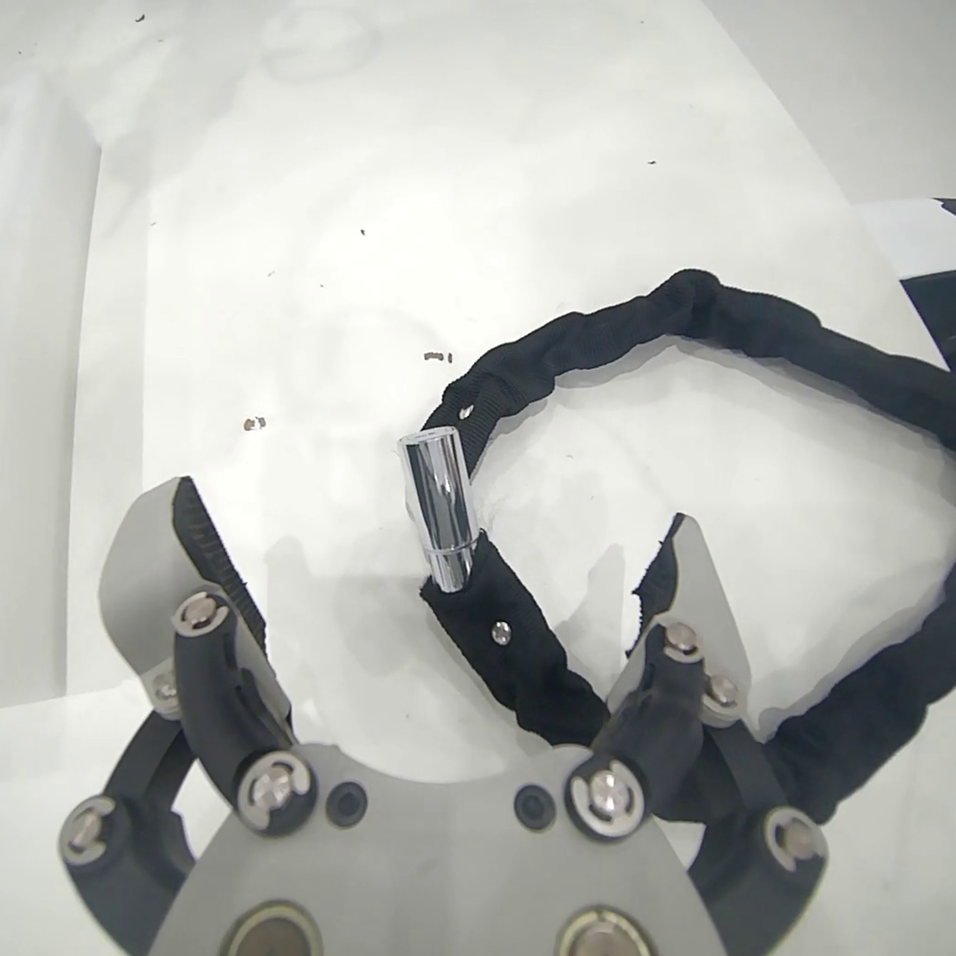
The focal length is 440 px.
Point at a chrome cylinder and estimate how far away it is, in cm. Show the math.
Location: (436, 507)
Endpoints: (426, 430), (457, 592)
Size in pixels = sqrt((457 - 426)^2 + (592 - 430)^2) = 165 px
True size: about 5.0 cm
Distance from the camera = focal length * true size / size in pixels = 440 * 5.0 / 165 = 13.3 cm
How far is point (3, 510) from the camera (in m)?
0.150
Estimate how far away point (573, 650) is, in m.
0.147
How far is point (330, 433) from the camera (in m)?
0.177
